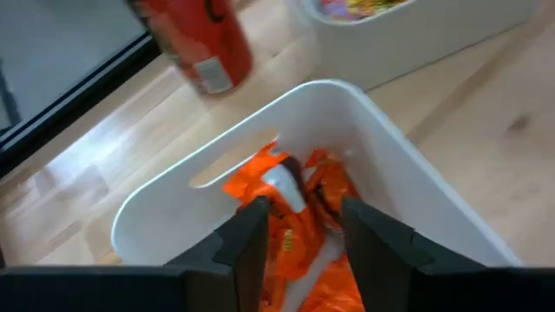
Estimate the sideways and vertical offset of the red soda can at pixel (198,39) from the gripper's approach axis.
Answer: left by 6.6 centimeters; up by 6.7 centimeters
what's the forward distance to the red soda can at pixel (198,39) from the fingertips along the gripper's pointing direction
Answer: about 10.9 centimeters
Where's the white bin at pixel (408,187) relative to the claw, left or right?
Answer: right
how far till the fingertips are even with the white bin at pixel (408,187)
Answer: about 2.9 centimeters
